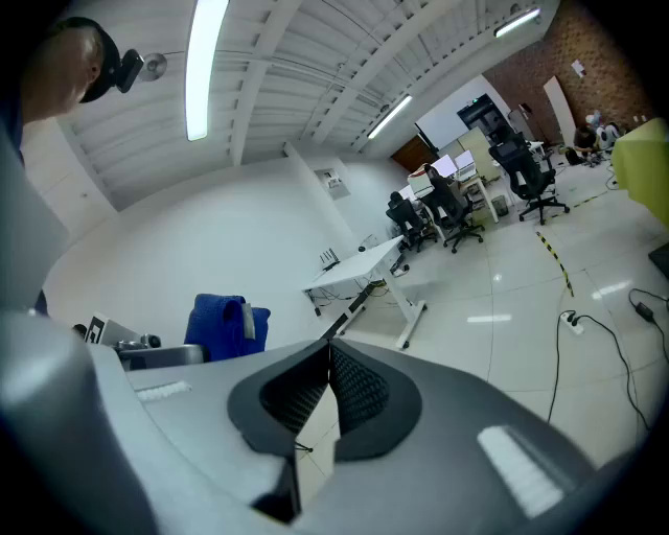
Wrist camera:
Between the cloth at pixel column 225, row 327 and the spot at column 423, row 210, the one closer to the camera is the cloth at pixel column 225, row 327.
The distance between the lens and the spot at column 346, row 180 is 8.7 ft.
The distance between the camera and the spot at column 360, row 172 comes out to 10.9 ft.
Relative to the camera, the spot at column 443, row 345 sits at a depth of 3.1 ft.
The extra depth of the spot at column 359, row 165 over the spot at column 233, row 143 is 6.2 ft.
